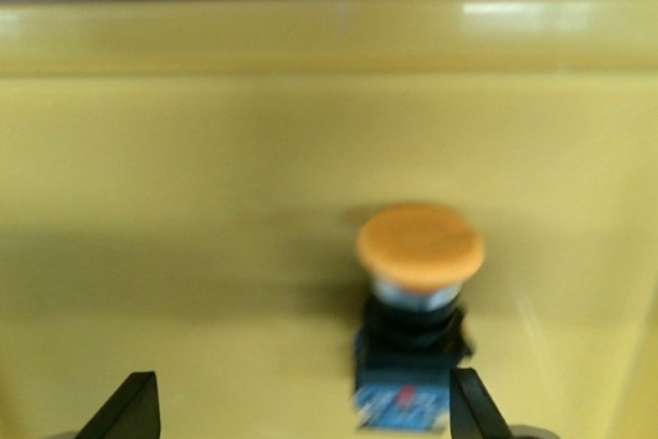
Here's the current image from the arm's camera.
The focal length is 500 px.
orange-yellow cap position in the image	[419, 273]
